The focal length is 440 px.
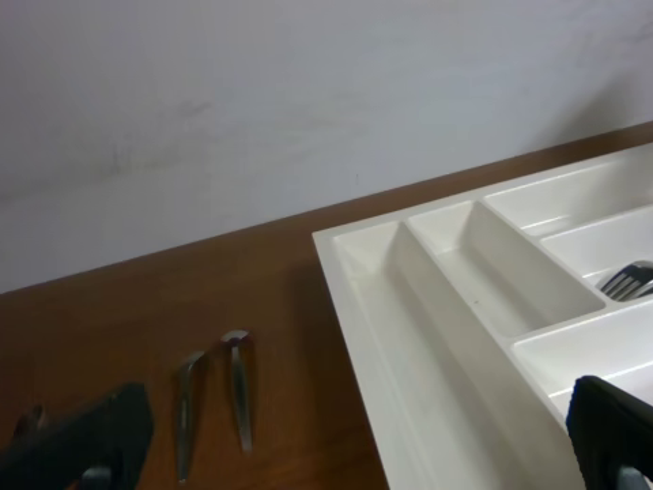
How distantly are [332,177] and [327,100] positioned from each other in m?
0.105

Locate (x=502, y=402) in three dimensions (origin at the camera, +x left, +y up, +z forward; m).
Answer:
(-0.110, -0.098, 0.266)

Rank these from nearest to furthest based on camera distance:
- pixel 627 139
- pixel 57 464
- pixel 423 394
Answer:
pixel 57 464 < pixel 423 394 < pixel 627 139

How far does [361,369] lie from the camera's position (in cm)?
27.6

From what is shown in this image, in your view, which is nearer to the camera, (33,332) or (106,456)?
(106,456)

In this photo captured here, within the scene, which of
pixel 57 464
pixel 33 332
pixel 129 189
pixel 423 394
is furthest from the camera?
pixel 129 189

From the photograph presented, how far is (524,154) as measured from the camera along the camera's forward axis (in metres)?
0.655

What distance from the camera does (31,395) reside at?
0.412 metres

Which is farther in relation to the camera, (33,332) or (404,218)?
(33,332)

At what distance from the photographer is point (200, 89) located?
1.803 ft

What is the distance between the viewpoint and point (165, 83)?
21.32 inches

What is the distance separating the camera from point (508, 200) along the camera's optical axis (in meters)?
0.447

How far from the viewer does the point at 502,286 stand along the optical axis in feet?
1.292

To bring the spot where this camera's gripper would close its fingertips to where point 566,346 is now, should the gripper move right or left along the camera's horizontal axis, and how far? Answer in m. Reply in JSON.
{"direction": "right", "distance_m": 0.147}

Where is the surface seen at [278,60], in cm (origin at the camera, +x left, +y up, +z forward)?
(5.8, 22.7, 54.9)

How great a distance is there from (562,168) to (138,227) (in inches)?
20.92

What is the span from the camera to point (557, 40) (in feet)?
1.951

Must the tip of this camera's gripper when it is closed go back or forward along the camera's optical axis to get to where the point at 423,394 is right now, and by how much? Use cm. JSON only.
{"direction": "forward", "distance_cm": 21.7}

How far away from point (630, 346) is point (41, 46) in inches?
24.82

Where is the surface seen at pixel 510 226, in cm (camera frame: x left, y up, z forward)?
(-16.7, 1.7, 38.6)

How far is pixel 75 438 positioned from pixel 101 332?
17.64 inches

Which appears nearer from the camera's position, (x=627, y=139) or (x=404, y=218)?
(x=404, y=218)

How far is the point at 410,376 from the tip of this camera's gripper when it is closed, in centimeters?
24.9

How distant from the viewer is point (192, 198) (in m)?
0.604

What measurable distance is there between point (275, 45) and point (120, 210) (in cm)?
28.9

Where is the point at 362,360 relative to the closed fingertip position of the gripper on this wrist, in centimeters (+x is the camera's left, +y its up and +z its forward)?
(-1.6, -4.0, 18.8)

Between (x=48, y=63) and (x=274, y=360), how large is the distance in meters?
0.422
